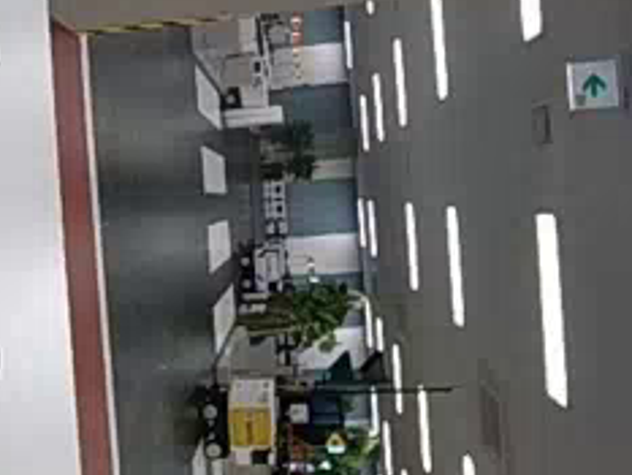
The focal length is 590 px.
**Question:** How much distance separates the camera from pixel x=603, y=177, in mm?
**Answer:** 3432 mm

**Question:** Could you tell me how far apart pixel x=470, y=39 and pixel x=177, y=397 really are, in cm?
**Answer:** 406.1 cm

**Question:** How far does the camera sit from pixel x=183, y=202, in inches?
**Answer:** 213.7 in

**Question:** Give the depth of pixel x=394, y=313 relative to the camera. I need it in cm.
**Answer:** 1025.8 cm

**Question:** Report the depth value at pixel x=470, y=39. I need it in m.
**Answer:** 5.505 m

